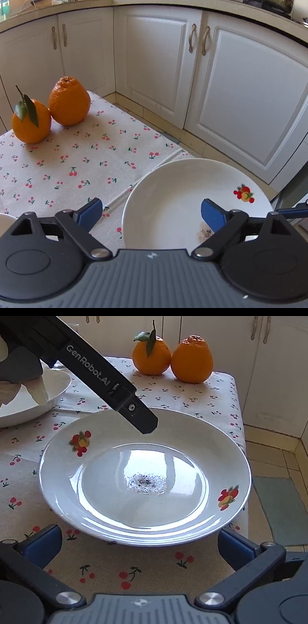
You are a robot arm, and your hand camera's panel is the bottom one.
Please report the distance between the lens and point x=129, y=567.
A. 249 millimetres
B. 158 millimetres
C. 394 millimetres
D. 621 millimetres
B
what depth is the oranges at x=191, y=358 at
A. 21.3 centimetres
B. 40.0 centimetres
B
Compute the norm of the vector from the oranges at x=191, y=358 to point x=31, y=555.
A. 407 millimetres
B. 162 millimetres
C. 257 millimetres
A
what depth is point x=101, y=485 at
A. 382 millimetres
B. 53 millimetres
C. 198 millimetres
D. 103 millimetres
C
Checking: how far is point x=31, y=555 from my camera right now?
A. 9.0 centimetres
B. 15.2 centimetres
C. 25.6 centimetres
A
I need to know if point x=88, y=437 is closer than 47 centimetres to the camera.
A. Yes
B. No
A
